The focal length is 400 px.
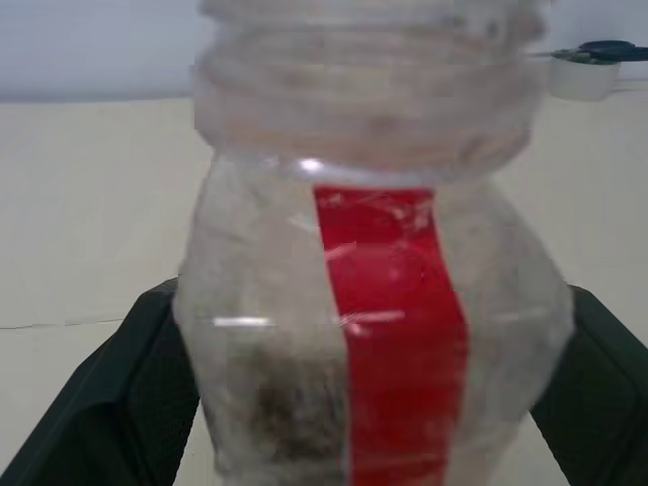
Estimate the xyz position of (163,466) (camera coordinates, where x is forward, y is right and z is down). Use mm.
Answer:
(67, -28, 37)

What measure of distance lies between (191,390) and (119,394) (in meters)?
0.022

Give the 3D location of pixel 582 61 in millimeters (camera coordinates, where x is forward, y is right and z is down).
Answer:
(514, 328, -238)

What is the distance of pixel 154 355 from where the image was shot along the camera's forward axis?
0.216 ft

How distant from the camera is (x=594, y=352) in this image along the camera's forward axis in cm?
6.8

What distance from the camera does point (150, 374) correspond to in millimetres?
64

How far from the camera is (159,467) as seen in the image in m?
0.065

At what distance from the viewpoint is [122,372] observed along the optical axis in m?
0.060

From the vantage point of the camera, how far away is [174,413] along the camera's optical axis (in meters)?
0.071

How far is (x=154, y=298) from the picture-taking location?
0.076 meters

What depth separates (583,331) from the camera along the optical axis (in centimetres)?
7.1

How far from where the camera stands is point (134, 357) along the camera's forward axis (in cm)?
6.3

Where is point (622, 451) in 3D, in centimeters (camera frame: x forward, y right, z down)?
(6.3, 4.6, 3.2)
